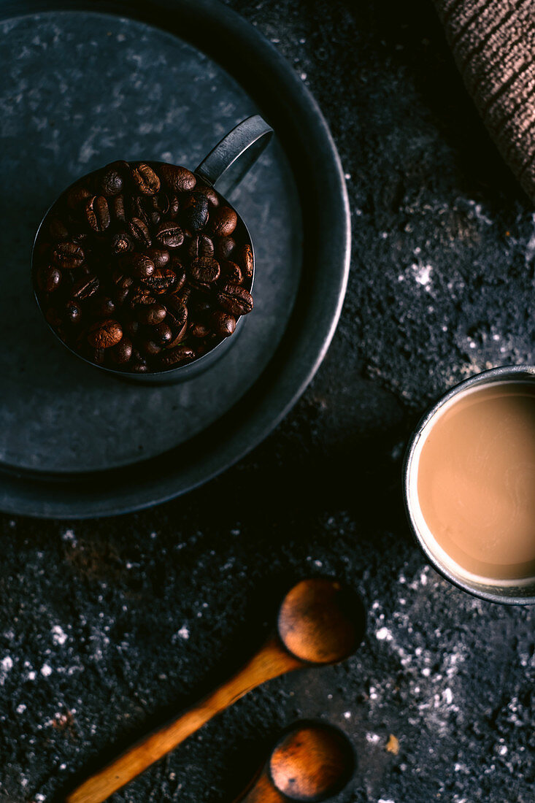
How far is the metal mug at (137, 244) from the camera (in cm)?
44.5
